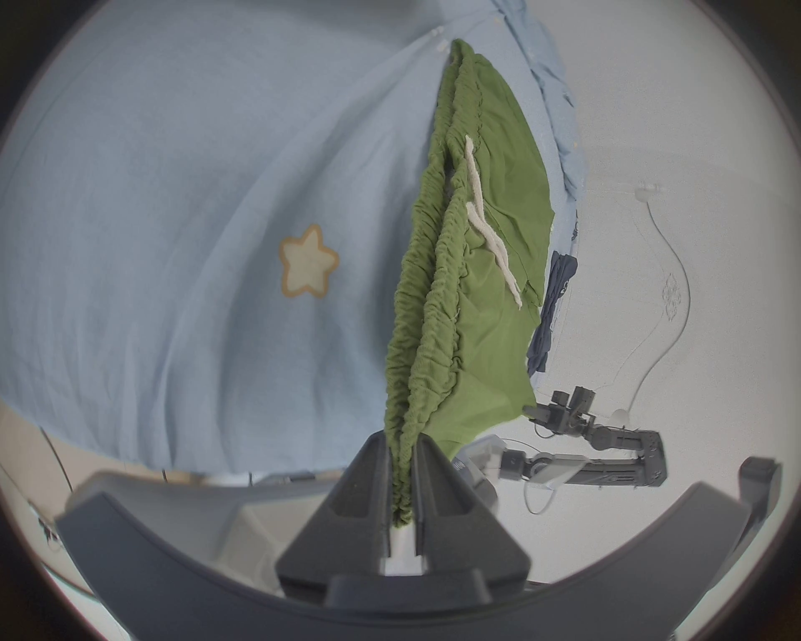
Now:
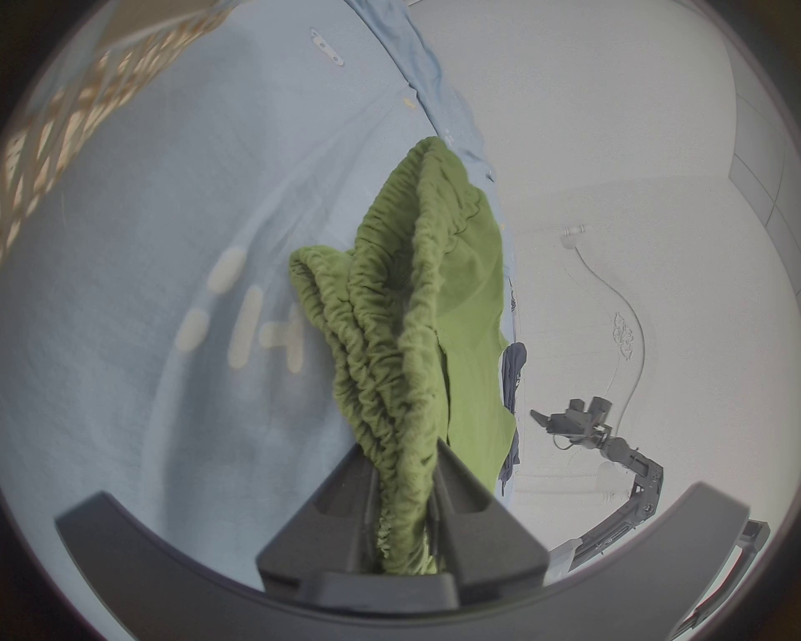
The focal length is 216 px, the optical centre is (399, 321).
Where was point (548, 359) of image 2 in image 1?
[595, 293]
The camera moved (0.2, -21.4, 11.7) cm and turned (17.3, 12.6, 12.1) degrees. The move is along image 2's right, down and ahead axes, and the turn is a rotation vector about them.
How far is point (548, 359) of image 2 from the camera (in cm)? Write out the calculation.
Match in image 1: (595, 293)
Lens distortion: too large to triangulate
Estimated depth: about 89.2 cm
